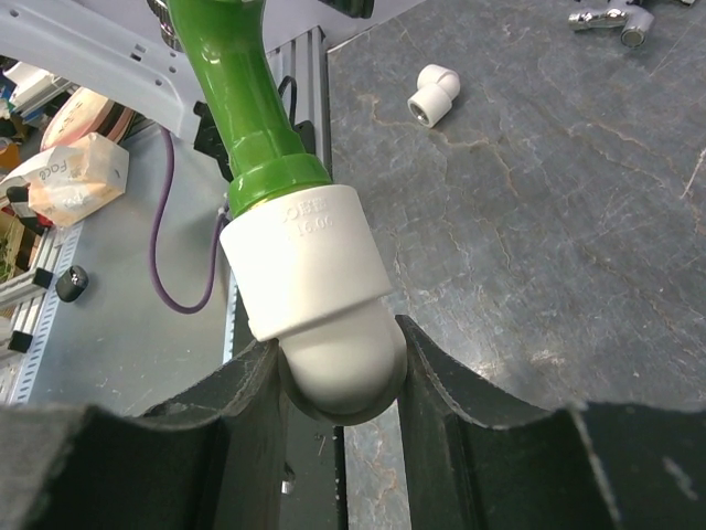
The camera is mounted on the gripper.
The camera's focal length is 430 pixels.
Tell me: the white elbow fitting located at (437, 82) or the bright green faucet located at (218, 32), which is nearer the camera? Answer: the bright green faucet
